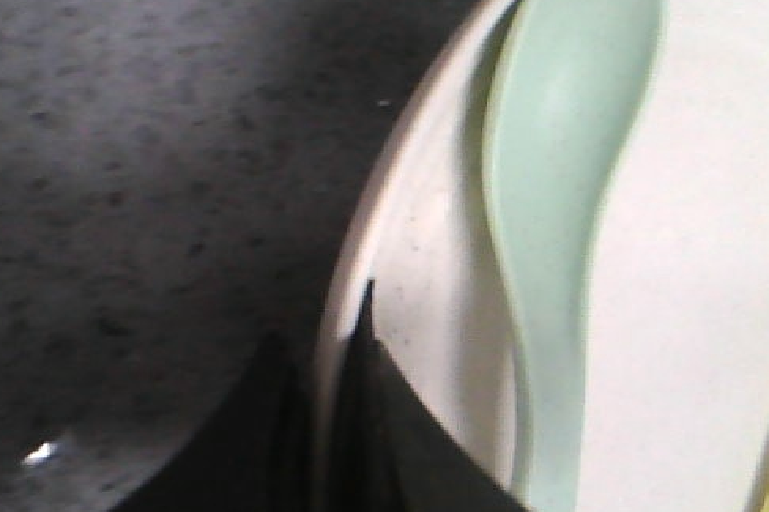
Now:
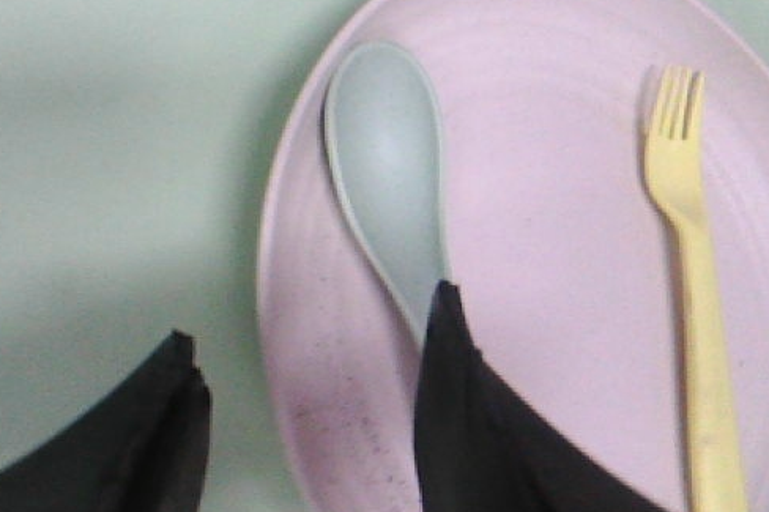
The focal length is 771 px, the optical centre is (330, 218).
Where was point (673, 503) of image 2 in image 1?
out of view
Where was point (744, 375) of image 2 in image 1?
out of view
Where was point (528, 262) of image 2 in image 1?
out of view
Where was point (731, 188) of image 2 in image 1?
out of view
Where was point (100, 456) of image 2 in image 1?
on the gripper
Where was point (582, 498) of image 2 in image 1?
on the gripper
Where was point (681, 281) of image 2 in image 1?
out of view
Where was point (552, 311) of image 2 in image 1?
out of view
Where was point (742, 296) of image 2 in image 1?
out of view
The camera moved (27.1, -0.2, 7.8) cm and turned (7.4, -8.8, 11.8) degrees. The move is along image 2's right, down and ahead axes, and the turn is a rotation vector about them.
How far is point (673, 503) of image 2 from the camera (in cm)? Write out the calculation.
Same point in image 1: out of view, so can't triangulate
Depth by eye ≈ 24.2 cm
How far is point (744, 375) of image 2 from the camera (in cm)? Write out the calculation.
Same point in image 1: out of view, so can't triangulate
Depth by eye ≈ 26.6 cm
